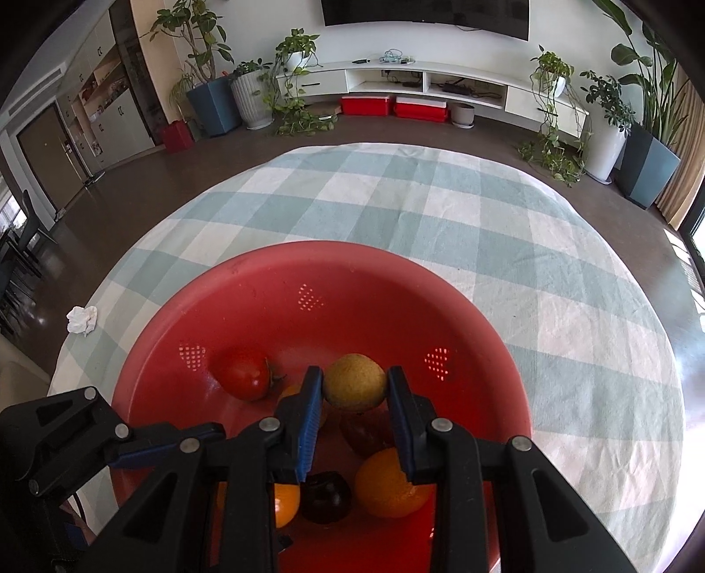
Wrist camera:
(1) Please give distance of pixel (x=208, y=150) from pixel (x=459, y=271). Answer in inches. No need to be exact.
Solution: 104 in
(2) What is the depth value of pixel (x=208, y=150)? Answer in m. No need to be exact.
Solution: 1.92 m
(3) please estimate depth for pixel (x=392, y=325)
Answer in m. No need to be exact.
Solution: 0.14 m
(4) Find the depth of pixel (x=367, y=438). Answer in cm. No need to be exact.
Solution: 12 cm
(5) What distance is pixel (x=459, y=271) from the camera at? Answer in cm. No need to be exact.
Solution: 19 cm
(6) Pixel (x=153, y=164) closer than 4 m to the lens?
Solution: yes
